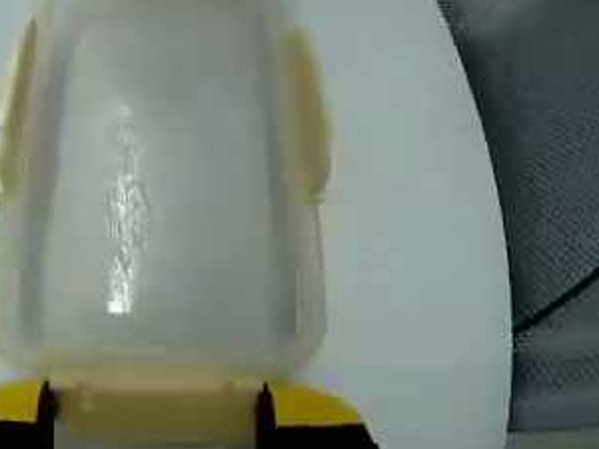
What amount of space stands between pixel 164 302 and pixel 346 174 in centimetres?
9.7

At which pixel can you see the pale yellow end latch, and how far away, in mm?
(154, 398), 102 mm

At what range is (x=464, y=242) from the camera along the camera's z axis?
20.4 cm

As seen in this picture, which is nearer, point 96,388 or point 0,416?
point 0,416

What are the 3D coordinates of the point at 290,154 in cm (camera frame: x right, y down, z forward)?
(-0.4, -3.0, 18.5)

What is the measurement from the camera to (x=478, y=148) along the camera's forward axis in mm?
226

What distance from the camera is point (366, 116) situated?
0.205 m

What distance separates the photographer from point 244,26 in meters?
0.200

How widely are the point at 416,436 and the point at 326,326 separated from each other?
0.070 meters

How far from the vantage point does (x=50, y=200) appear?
0.146 m

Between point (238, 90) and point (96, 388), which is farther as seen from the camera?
point (238, 90)

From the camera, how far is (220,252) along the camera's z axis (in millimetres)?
163

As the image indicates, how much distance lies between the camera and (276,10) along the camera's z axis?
8.25 inches

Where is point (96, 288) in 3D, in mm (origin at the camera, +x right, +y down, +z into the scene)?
(-74, 25, 144)

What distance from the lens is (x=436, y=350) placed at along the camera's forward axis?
18.4 cm

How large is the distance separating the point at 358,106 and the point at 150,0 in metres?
0.121

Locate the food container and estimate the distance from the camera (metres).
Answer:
(154, 174), 0.163 metres

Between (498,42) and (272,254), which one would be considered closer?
(272,254)

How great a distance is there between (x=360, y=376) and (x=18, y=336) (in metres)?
0.137
